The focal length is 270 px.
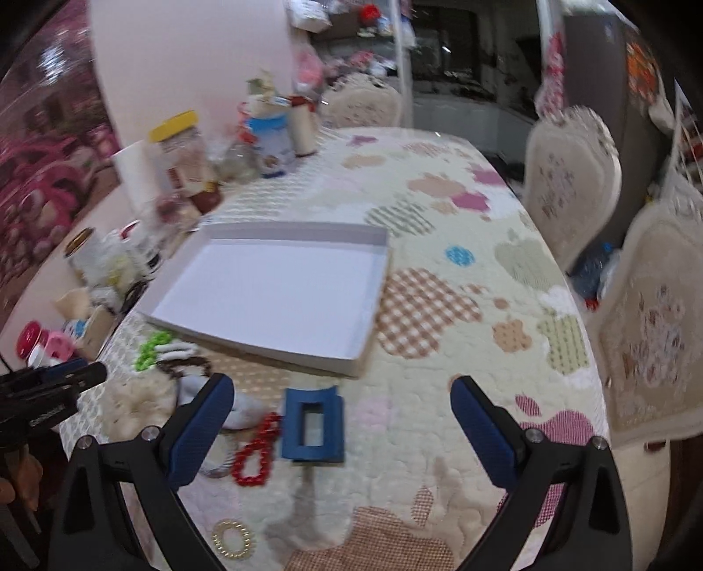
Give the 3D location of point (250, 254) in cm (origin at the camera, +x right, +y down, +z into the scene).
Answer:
(-13.9, -7.2, 40.4)

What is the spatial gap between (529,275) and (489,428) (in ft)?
1.07

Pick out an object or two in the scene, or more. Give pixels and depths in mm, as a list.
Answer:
- blue box (313,424): 224 mm
- red beads (255,453): 209 mm

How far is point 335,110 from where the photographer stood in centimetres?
126.3

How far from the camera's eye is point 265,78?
0.44 meters

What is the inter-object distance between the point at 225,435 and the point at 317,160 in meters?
0.69

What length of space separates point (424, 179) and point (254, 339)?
473 millimetres

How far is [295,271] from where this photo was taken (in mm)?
362

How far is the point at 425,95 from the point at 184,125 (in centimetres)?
308.6

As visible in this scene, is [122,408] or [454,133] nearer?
[122,408]

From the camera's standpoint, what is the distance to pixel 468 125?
2444 millimetres

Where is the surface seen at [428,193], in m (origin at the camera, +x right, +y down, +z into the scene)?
(0.176, -0.210, 0.478)

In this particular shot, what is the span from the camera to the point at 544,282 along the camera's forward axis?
0.29m

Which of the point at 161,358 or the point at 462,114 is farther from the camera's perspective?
the point at 462,114

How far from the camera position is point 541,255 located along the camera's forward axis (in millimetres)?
327

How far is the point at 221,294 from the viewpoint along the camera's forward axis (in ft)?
1.16

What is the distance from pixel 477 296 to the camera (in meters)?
0.30

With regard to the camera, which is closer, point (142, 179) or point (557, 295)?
point (557, 295)
